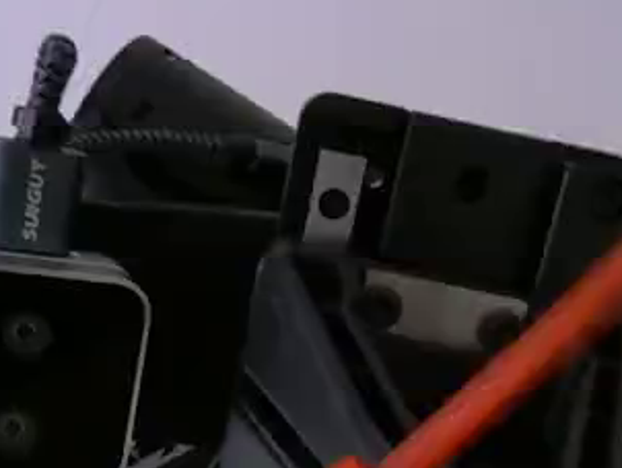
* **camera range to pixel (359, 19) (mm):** 774
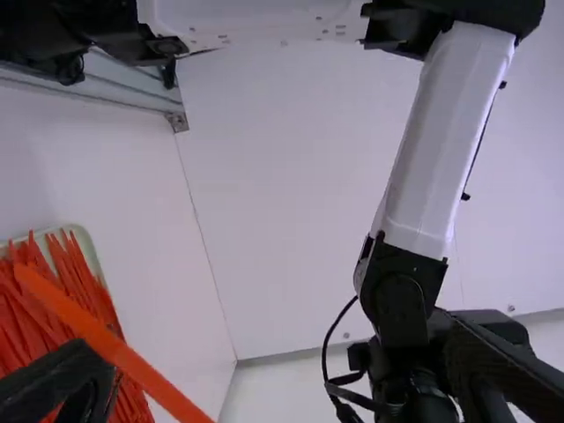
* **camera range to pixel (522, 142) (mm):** 752
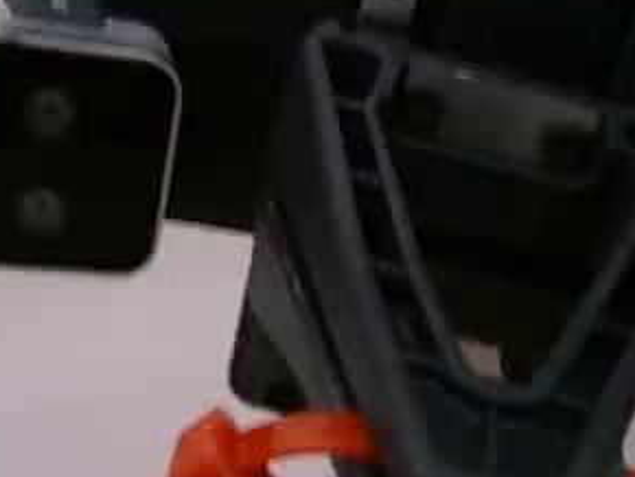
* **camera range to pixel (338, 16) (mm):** 150
